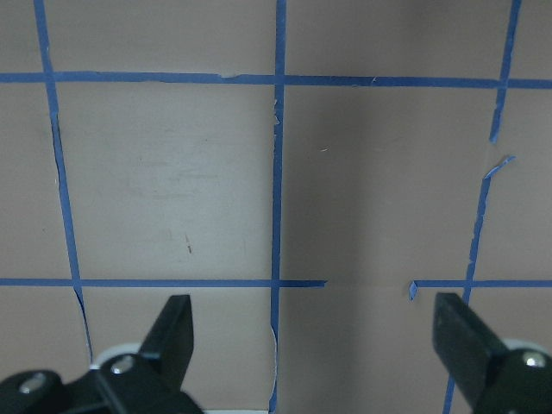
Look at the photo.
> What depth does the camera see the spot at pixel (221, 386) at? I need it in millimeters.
Around 534 millimeters.
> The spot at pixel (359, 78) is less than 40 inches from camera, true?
Yes
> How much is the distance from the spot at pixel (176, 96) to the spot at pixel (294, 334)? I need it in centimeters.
Best guess: 31.9 centimeters.
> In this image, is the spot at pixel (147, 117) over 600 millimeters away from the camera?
No
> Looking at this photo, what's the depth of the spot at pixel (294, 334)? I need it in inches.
Depth: 20.2 inches.
